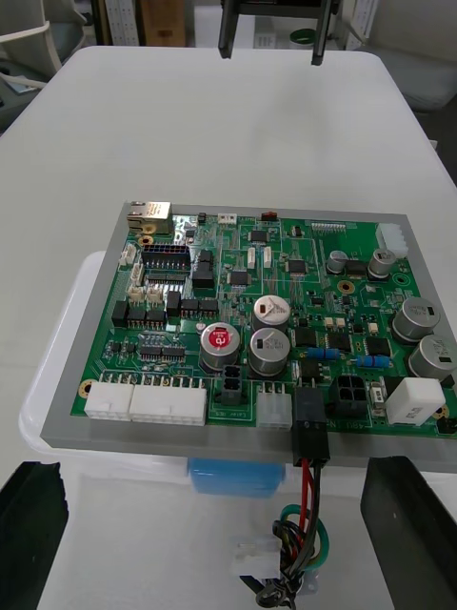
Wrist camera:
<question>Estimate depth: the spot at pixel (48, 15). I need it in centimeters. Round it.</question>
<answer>It's roughly 174 cm from the lens.</answer>
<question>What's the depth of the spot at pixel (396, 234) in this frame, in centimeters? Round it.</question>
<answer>23 cm.</answer>
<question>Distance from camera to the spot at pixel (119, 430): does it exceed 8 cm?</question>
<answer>yes</answer>
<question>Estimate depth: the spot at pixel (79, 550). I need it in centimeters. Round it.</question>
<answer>Looks like 26 cm.</answer>
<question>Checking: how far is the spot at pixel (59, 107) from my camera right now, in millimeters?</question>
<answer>Around 695 mm.</answer>
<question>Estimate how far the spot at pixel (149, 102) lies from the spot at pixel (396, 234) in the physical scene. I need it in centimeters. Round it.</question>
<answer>Approximately 64 cm.</answer>
